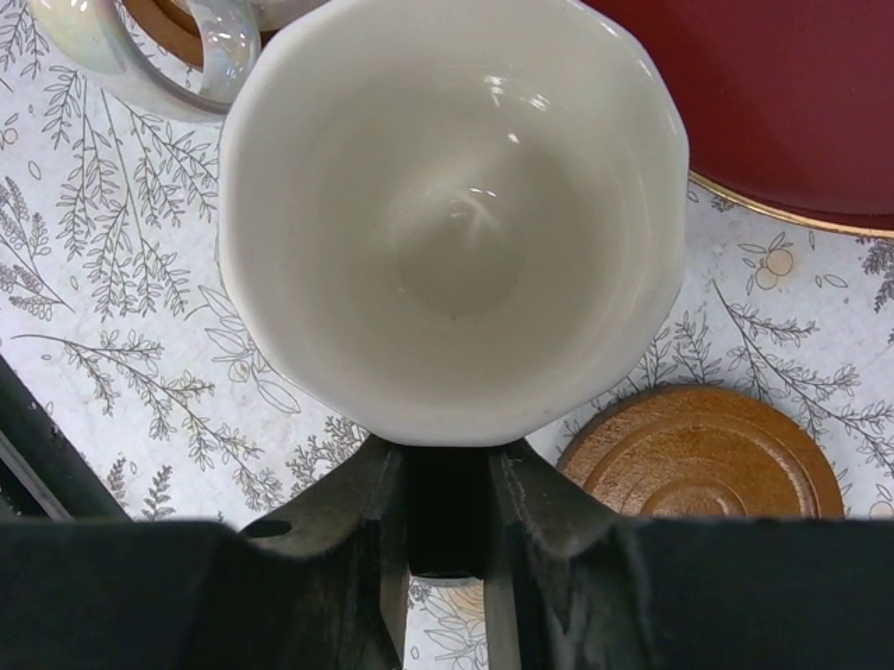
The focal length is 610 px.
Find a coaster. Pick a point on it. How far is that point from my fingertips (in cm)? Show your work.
Where the fingertips would meet: pixel (446, 416), depth ≈ 14.9 cm
Coaster: pixel (693, 452), depth ≈ 22.4 cm
Forward = object depth - fingertip depth = 22.4 - 14.9 = 7.5 cm
Right of the fingertips ≈ 9.1 cm
Down from the fingertips ≈ 2.3 cm
Distance = √(forward² + right² + down²) = √(7.5² + 9.1² + 2.3²) = 12.0 cm
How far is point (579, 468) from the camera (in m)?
0.224
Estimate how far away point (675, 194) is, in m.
0.101
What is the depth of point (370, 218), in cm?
11.6
